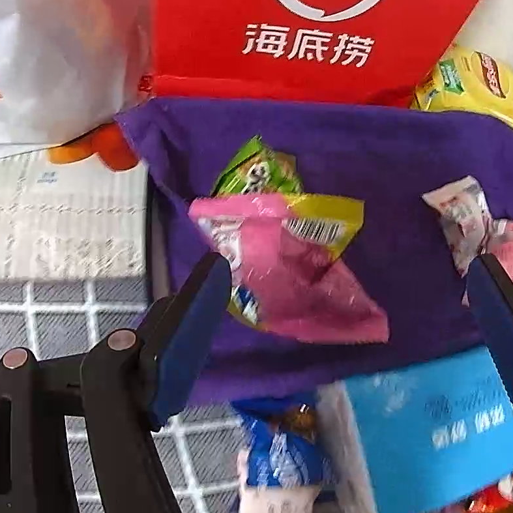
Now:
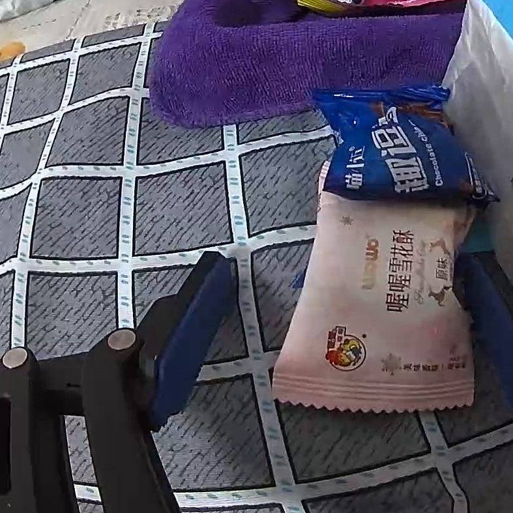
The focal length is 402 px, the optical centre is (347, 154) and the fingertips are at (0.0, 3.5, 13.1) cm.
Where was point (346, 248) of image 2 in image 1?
[257, 510]
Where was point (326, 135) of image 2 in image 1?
[238, 425]
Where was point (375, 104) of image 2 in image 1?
[271, 425]
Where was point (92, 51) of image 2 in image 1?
[45, 311]
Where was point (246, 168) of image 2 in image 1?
[190, 444]
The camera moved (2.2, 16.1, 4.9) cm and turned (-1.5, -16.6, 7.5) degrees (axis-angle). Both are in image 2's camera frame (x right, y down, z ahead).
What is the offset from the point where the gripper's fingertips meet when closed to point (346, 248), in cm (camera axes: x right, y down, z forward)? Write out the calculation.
In image 1: (257, 510)
Lens distortion: too large to triangulate
Depth ~ 10.6 cm
Right of the camera = (x - centre x) * depth / focal length = (346 - 347) * 10.6 / 402 = 0.0 cm
Down from the camera = (y - centre y) * depth / focal length = (248 - 154) * 10.6 / 402 = 2.5 cm
Offset = (right, down, depth) - fingertips = (0.0, 2.5, 10.6) - (0.0, 3.5, 13.1) = (0.0, -1.0, -2.5) cm
Between the fingers? maybe
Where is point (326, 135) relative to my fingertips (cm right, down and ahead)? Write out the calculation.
In image 1: (238, 425)
Lens distortion: too large to triangulate
Depth ~ 14.9 cm
Right of the camera = (x - centre x) * depth / focal length = (326 - 347) * 14.9 / 402 = -0.8 cm
Down from the camera = (y - centre y) * depth / focal length = (135 - 154) * 14.9 / 402 = -0.7 cm
Offset = (right, down, depth) - fingertips = (-0.8, -0.7, 14.9) - (0.0, 3.5, 13.1) = (-0.8, -4.2, 1.8) cm
Between the fingers? no
